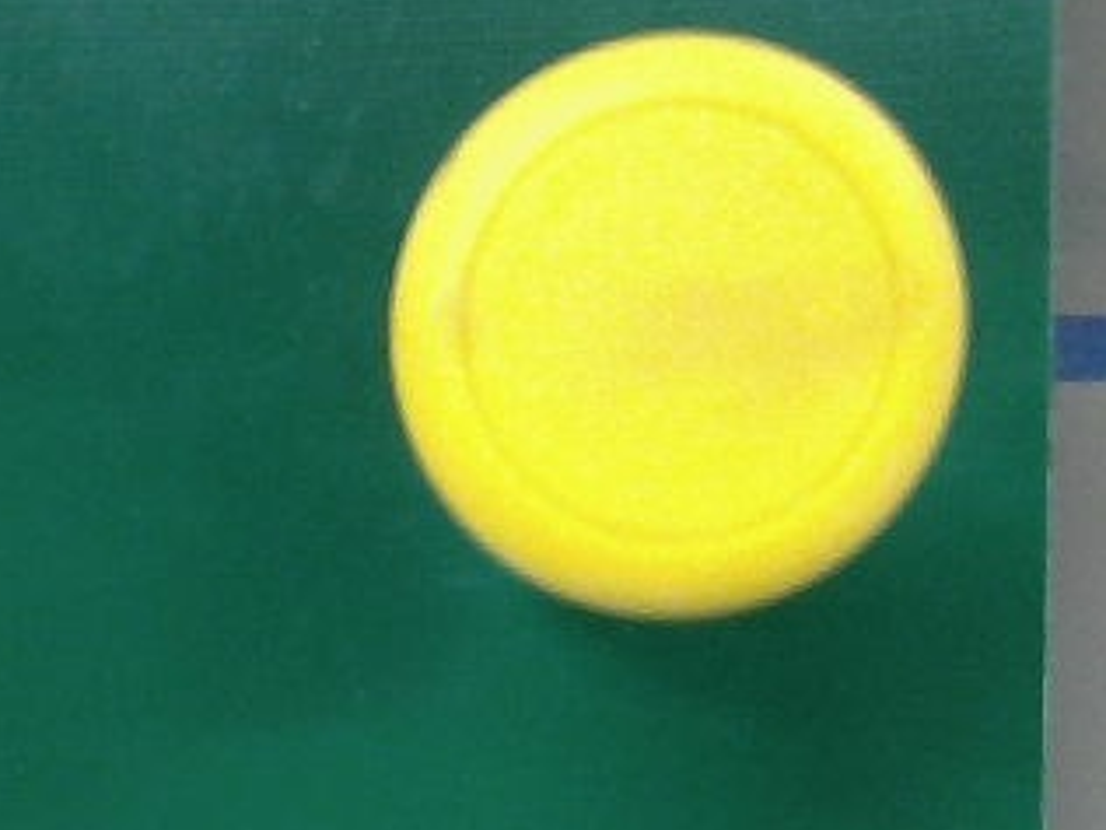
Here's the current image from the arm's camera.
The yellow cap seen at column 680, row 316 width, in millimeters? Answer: 51 mm
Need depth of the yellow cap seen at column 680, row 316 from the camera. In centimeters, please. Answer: 14.0 cm
